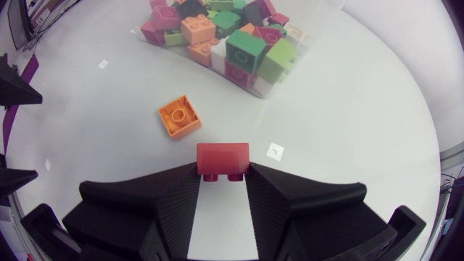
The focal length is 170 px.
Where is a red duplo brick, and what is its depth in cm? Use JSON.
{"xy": [222, 159], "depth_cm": 9.4}
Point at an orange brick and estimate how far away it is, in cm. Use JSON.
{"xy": [180, 117], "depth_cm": 15.8}
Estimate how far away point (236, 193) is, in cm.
14.9
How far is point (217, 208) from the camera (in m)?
0.14
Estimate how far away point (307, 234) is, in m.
0.03
